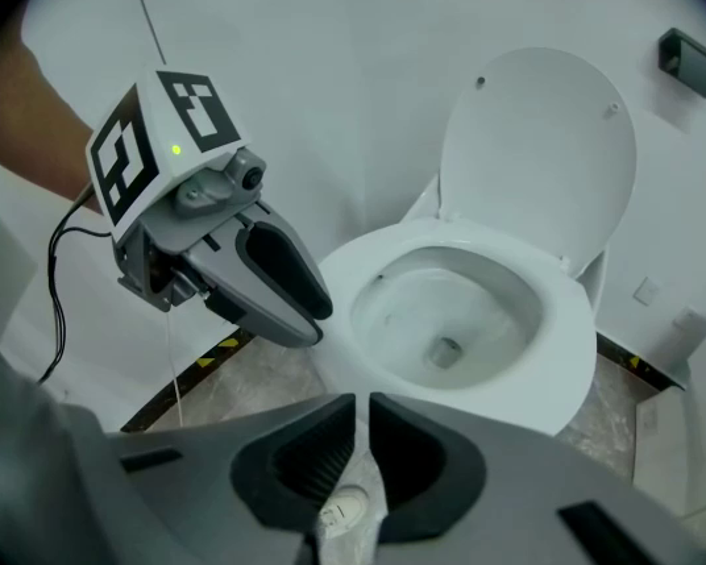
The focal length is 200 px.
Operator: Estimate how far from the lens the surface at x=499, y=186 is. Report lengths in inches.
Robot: The camera is 13 inches from the surface at x=499, y=186.
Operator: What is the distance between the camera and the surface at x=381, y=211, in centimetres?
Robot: Somewhere near 95 centimetres.
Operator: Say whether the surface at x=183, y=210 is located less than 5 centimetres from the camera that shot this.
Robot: nope
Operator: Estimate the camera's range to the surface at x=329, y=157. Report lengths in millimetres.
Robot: Roughly 742 millimetres from the viewpoint.
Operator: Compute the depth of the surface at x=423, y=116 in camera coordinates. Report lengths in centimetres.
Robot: Its depth is about 59 centimetres.
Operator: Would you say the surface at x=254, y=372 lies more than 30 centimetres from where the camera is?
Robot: yep
